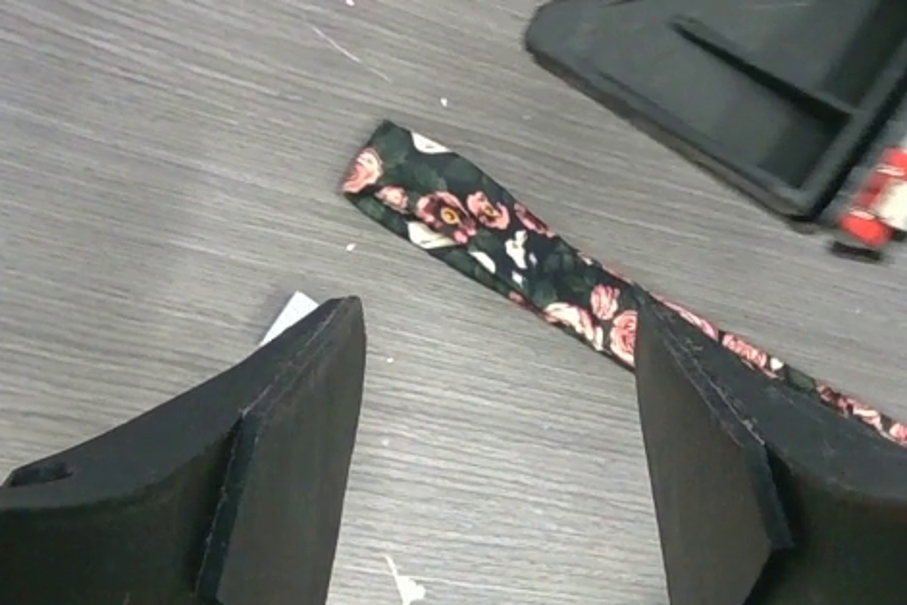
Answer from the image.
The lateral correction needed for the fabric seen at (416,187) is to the left.
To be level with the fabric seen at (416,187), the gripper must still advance 12.9 centimetres.
